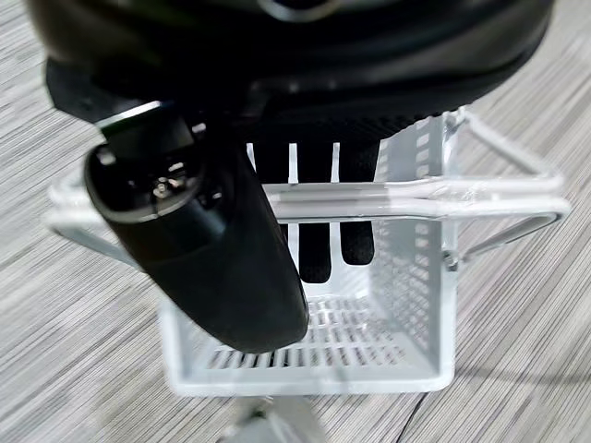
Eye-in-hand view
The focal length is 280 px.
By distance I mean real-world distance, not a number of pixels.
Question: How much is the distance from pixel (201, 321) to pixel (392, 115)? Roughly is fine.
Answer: 7 centimeters.

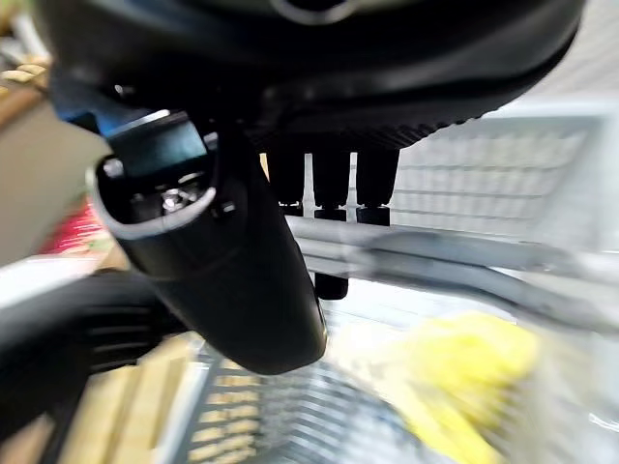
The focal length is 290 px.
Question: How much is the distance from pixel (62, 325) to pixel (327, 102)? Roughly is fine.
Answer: 12 centimeters.

